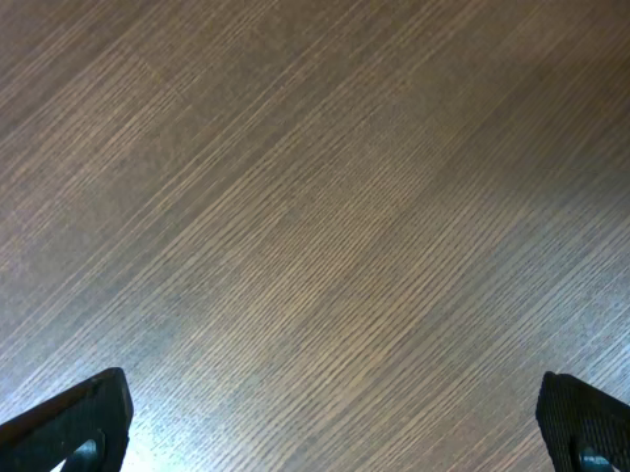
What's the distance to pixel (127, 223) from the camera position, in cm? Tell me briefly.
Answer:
Pixel (127, 223) has a depth from the camera of 26.8 centimetres.
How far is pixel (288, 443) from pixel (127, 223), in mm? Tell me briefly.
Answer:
The actual distance between pixel (288, 443) and pixel (127, 223) is close to 163 millimetres.
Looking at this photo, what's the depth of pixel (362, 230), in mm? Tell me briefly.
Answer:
The distance from the camera to pixel (362, 230) is 251 millimetres.
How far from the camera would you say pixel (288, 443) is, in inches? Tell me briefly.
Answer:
Along the camera's viewing axis, pixel (288, 443) is 9.8 inches out.
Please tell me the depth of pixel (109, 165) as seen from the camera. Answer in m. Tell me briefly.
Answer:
Seen from the camera, pixel (109, 165) lies at a depth of 0.271 metres.
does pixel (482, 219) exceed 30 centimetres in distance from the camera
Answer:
No
